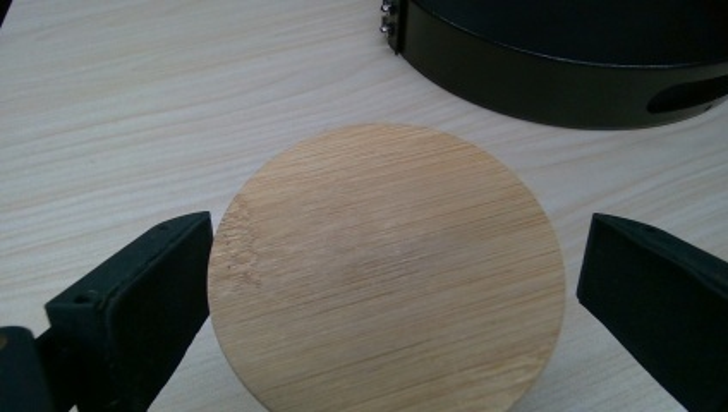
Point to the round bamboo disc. column 387, row 268
